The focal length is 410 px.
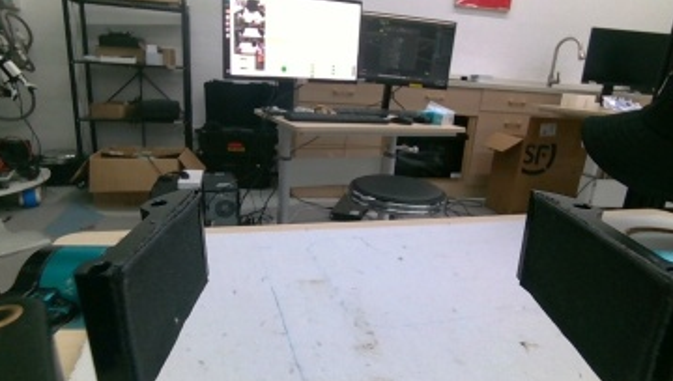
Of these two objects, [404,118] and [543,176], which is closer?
[404,118]

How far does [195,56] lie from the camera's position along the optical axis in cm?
293.2

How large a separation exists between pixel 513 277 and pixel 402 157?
2.583 meters

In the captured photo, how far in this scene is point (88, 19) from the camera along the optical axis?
2.752 metres

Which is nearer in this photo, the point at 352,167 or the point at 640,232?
the point at 640,232

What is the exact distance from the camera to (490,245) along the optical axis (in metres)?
0.484

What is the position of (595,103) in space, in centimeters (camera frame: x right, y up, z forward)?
(156.2, 52.5, 248.5)

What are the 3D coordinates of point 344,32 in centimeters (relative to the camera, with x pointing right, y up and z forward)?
(3.7, 71.1, 182.9)

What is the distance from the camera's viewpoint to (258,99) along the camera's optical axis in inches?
113.93

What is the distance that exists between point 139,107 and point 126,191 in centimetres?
77.0

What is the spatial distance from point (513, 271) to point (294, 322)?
23.8cm

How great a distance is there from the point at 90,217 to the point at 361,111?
1.587 metres

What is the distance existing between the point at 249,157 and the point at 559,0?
2947 millimetres

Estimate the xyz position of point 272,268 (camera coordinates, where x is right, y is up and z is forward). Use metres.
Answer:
(-0.063, -0.075, 0.391)

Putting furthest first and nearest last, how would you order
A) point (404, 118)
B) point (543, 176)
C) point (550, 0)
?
point (550, 0) > point (543, 176) > point (404, 118)

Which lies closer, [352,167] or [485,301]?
[485,301]

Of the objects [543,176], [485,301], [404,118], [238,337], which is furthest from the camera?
[543,176]

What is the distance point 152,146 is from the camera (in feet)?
10.007

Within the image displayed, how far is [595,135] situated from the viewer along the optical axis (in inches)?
20.66

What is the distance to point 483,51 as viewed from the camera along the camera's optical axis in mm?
3485

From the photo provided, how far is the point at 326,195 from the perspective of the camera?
8.524ft

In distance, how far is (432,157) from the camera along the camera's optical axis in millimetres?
3015

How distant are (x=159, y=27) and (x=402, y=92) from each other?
1786 millimetres
